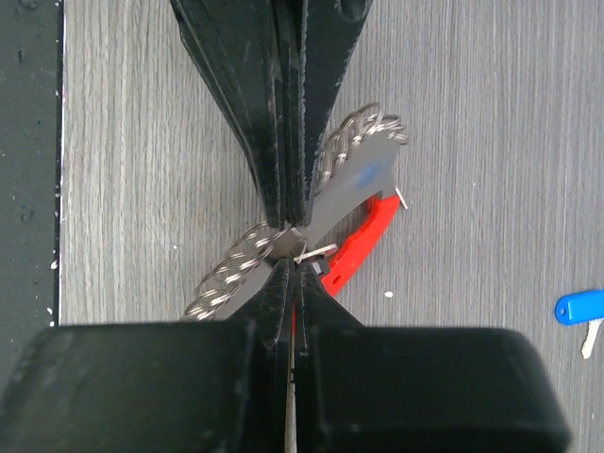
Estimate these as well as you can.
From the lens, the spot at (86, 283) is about 19 cm away.
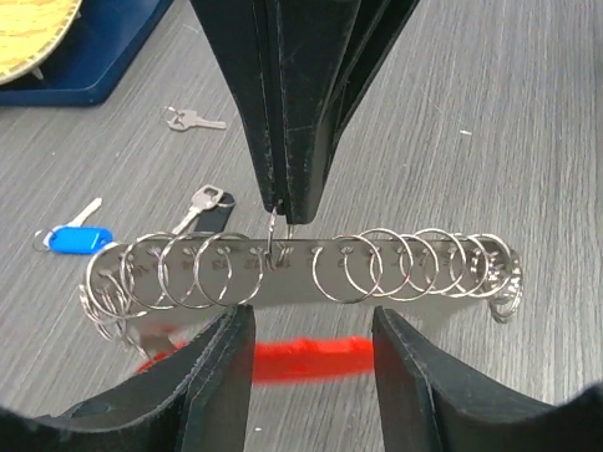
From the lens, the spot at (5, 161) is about 44 cm away.
